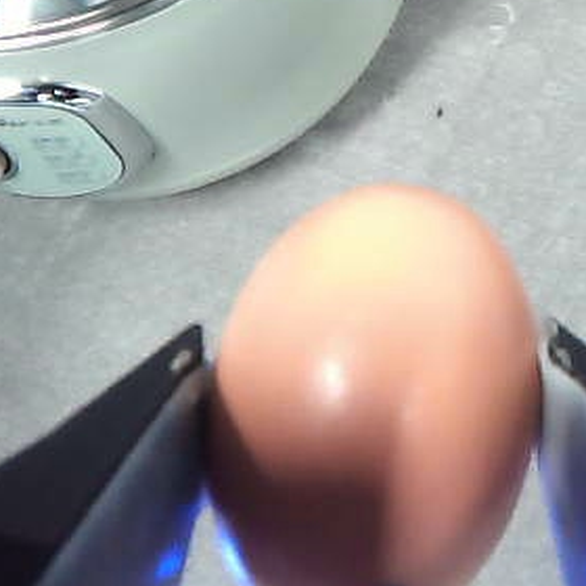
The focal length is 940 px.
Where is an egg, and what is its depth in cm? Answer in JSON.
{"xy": [377, 398], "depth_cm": 10.2}
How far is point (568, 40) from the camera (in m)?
0.417
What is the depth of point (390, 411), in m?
0.102
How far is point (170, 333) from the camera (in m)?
0.382
